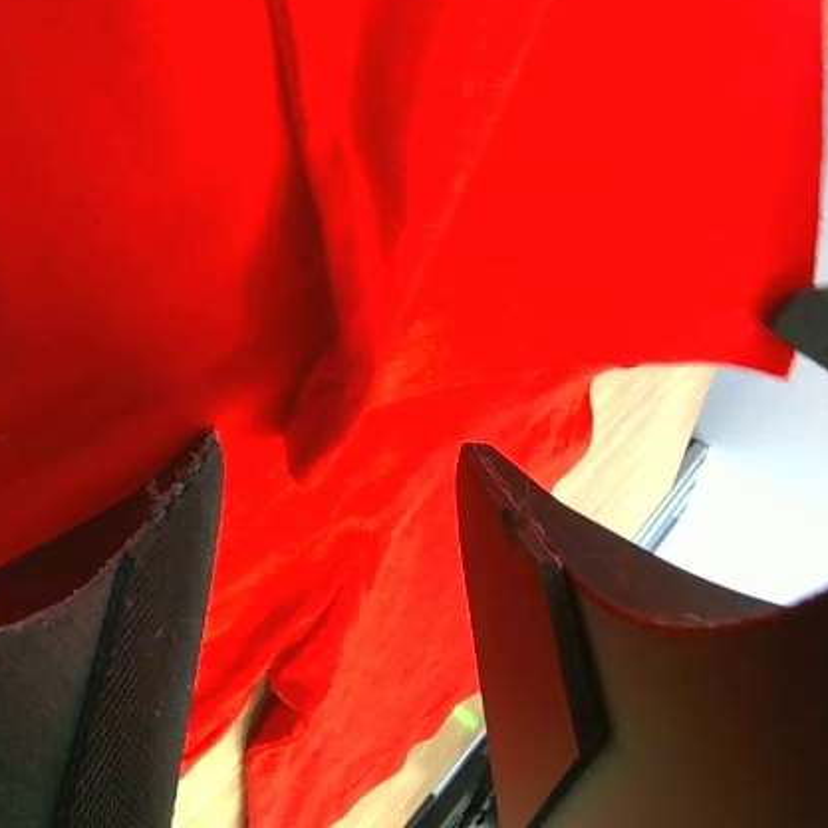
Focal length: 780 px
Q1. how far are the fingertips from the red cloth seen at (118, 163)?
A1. ~0.070 m.

